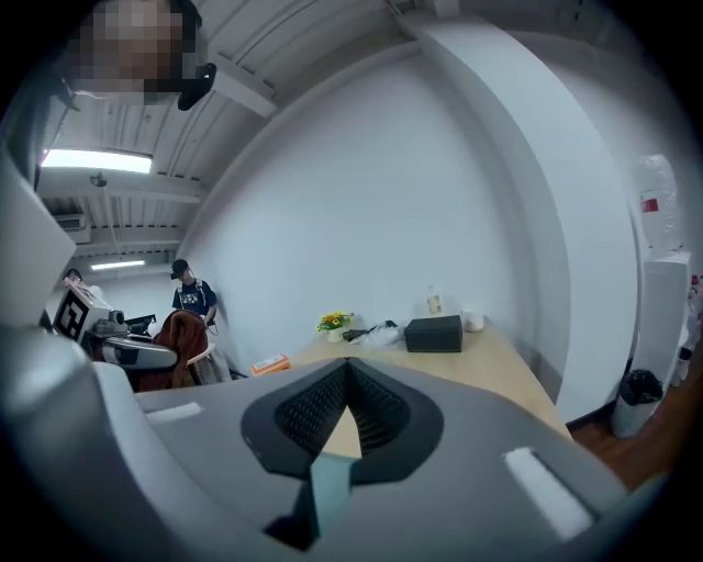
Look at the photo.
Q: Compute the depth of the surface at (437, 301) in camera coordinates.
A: roughly 72 centimeters
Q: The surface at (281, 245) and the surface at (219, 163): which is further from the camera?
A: the surface at (219, 163)
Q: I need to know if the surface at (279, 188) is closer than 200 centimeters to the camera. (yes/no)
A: yes
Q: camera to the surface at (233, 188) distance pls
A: roughly 151 centimeters
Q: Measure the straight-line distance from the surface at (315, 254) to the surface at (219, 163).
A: roughly 193 centimeters
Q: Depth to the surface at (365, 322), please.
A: roughly 100 centimeters
